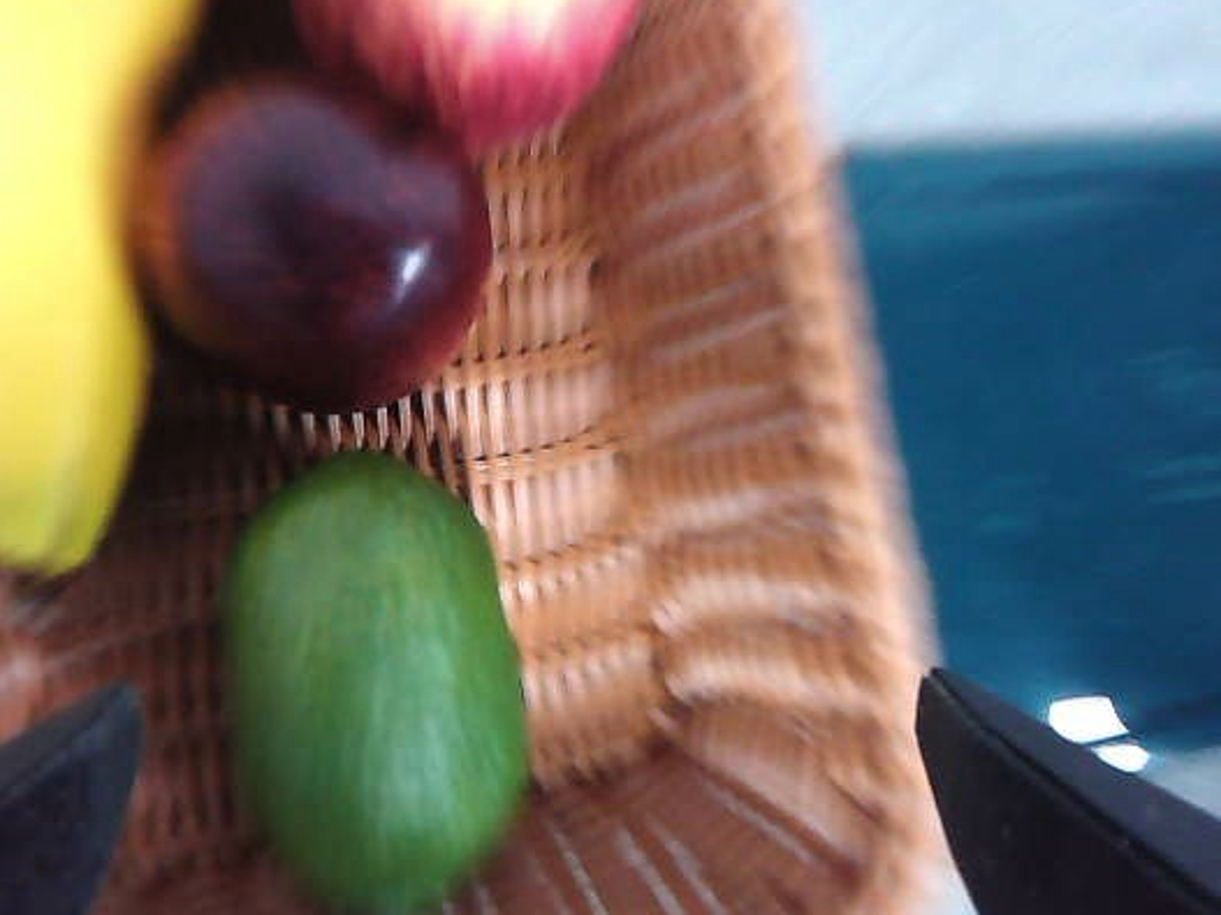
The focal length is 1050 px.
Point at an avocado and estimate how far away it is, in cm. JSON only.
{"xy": [374, 670], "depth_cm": 17.2}
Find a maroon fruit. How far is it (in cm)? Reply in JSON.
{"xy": [318, 230], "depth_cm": 17.8}
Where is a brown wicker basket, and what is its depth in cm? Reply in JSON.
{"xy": [659, 429], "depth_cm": 24.2}
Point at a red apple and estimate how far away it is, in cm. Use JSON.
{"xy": [483, 5], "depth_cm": 18.6}
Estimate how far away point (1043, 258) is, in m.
0.28
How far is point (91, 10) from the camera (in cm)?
19.3
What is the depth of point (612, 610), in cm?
24.8
